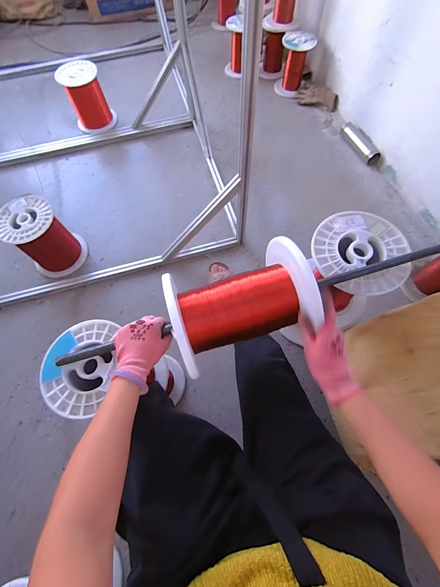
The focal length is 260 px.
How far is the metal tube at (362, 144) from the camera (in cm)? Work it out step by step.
Opposite edges: (343, 125), (376, 163)
Physical size ≈ 24.4 cm
Size in pixels = √((376 - 343)² + (163 - 125)²) = 50 px
Depth = focal length × physical size / size in pixels = 260 × 24.4 / 50 = 126.9 cm
